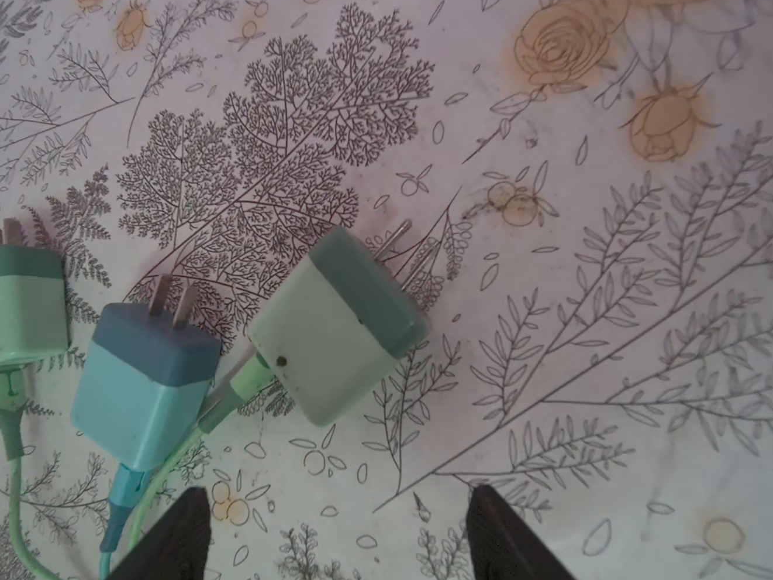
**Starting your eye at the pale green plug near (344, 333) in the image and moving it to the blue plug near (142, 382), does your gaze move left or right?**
left

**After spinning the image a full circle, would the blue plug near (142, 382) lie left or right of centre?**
left

